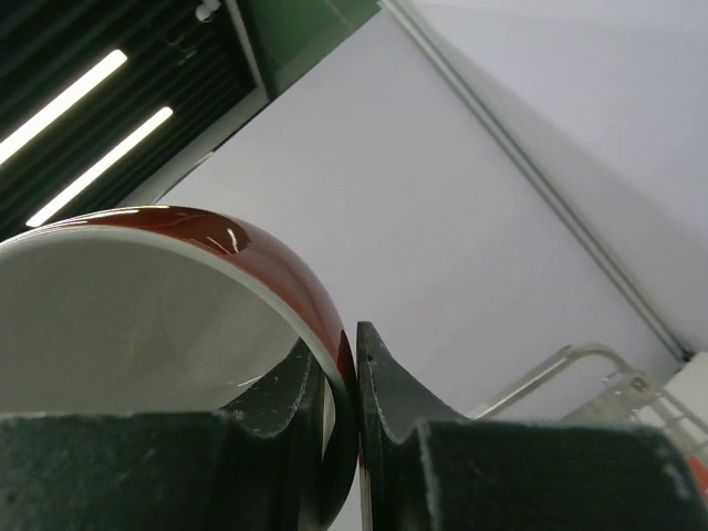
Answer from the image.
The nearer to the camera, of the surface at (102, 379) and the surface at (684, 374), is the surface at (102, 379).
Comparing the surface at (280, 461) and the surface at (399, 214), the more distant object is the surface at (399, 214).
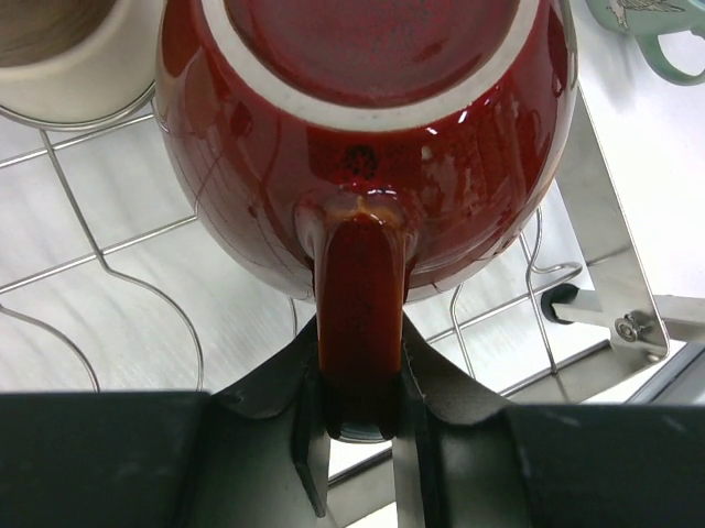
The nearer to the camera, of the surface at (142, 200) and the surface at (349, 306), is the surface at (349, 306).
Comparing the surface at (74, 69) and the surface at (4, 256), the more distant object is the surface at (4, 256).
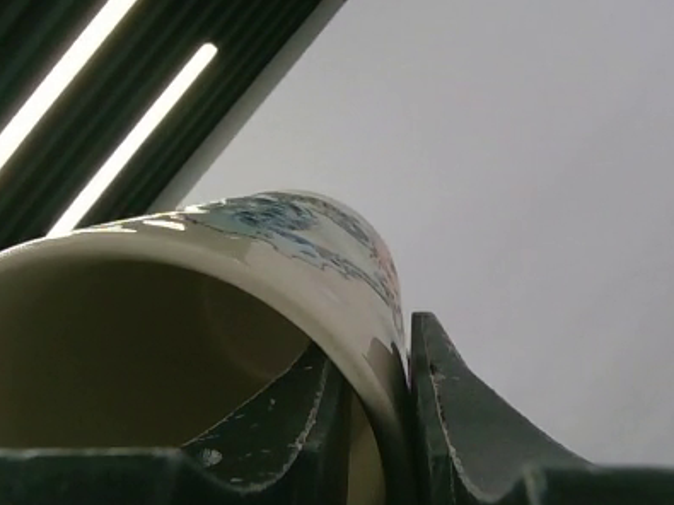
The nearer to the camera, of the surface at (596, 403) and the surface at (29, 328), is the surface at (29, 328).
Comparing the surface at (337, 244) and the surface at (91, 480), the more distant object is the surface at (337, 244).
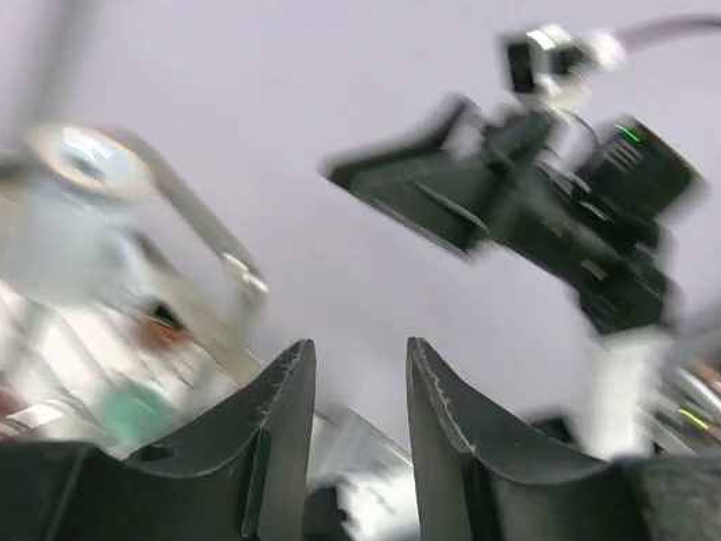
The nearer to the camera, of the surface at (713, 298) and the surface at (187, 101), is the surface at (713, 298).
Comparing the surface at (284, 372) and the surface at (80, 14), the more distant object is the surface at (80, 14).
